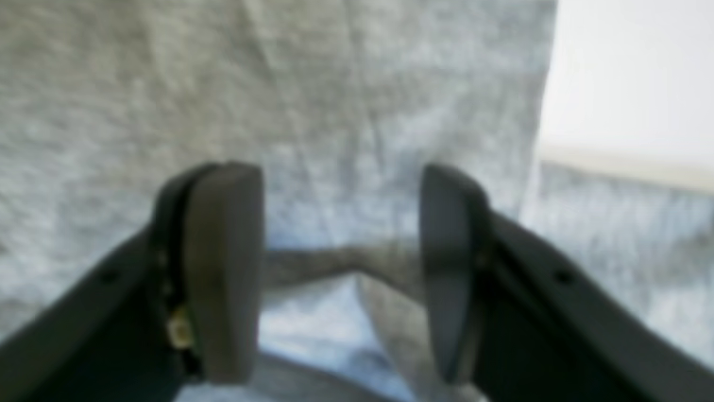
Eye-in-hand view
The T-shirt at (299, 76) lies at a distance from point (413, 161) of about 46 millimetres.
Going straight from point (468, 92) to point (492, 80) covers 8 millimetres.
The estimated depth of the T-shirt at (299, 76) from the camera is 169 millimetres.
The estimated depth of point (32, 37) from the camera is 171 millimetres.
Between point (611, 331) and point (552, 221), the distance is 99 millimetres.
